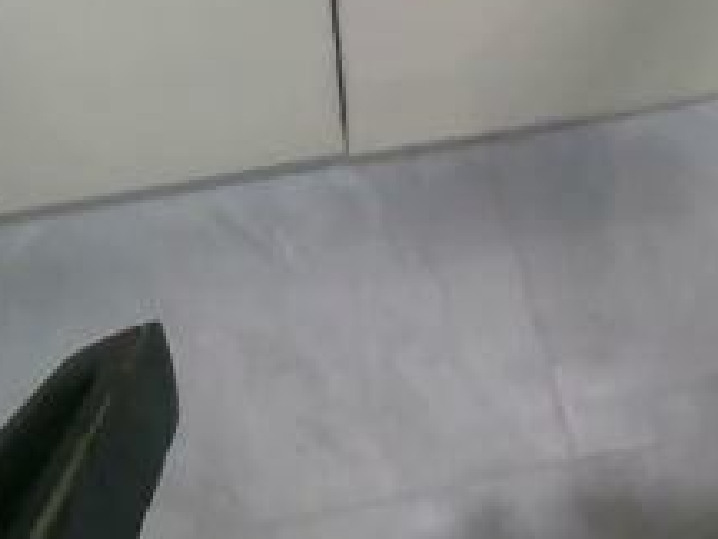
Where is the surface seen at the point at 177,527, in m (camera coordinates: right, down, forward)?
(-0.129, 0.186, 0.786)

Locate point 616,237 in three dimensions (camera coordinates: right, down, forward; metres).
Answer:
(0.207, -0.026, 0.860)

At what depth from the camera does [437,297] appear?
84.4cm

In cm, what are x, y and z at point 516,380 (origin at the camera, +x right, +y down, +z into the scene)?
(12.1, 8.5, 81.8)

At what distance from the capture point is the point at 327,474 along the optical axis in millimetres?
796

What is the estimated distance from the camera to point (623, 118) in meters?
0.899

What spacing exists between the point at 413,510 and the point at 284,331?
0.168 meters

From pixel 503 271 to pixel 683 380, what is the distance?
0.164m

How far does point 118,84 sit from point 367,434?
309mm

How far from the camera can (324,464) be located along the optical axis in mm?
799

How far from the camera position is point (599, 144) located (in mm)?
891

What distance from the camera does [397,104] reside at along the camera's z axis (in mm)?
721

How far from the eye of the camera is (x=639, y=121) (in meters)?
0.897

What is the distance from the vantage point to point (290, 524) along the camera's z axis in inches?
30.85

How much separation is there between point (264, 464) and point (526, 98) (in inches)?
12.66

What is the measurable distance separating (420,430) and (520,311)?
0.404 ft

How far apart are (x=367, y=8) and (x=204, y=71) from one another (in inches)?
3.95

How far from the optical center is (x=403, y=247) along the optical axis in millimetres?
860
